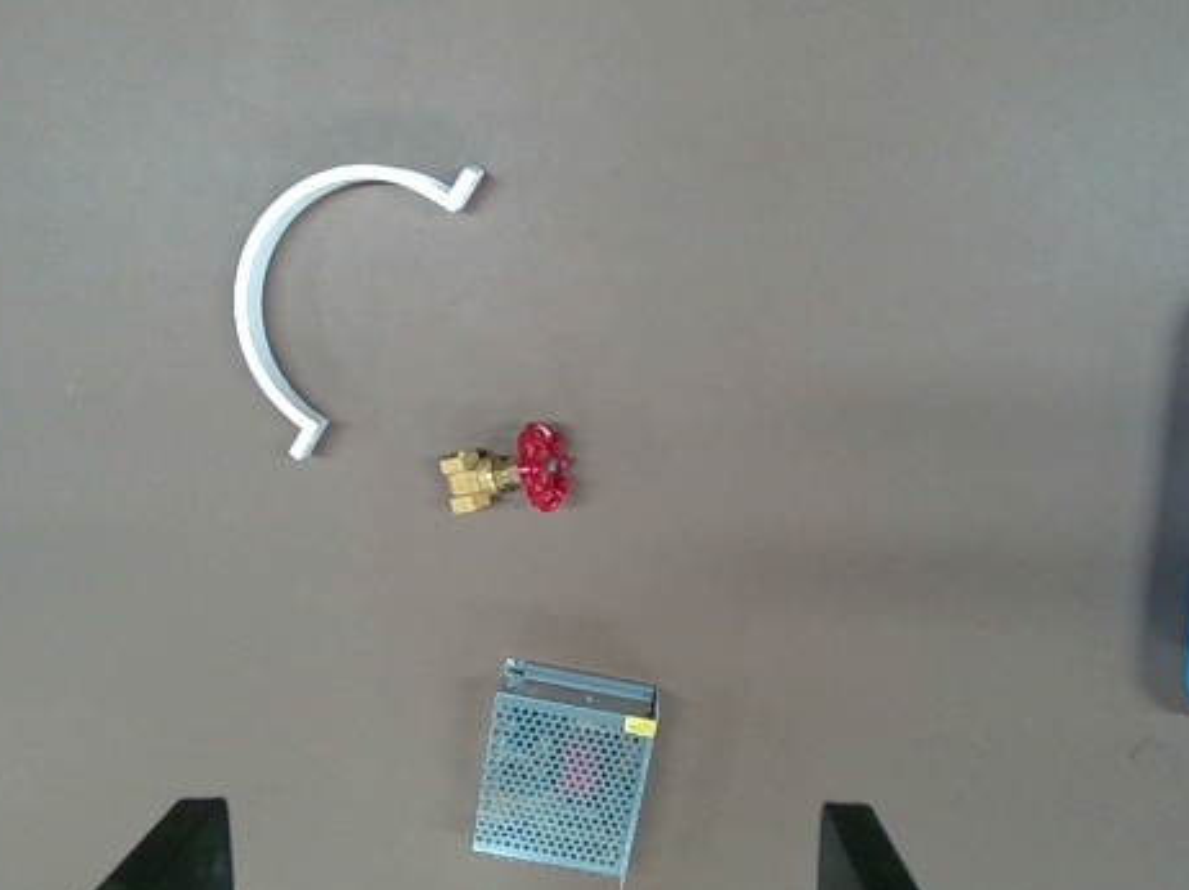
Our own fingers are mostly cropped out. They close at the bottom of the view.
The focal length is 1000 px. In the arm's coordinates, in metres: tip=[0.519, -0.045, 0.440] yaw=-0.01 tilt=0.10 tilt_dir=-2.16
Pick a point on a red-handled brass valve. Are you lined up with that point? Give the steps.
Red-handled brass valve: at (479, 477)
Going straight down, the gripper lands at: (611, 457)
Error right in the picture ≈ -0.077 m
Error up in the picture ≈ -0.007 m
Picture right, in the arm's axes = (cos(yaw), sin(yaw)) = (cos(-0.01), sin(-0.01)) = (1.000, -0.010)
Picture up, in the arm's axes = (-sin(yaw), cos(yaw)) = (0.010, 1.000)
Move = error right * picture right + error up * picture up = -0.077 * (1.000, -0.010) + (-0.007) * (0.010, 1.000) = (-0.077, -0.006) m
New position = tip + move = (0.519, -0.045) + (-0.077, -0.006) = (0.442, -0.051) m
Distance to move = sqrt((-0.077)^2 + (-0.006)^2) = 0.077 m
Lined up (within 0.02 m)? 0.077 >= 0.02, so no
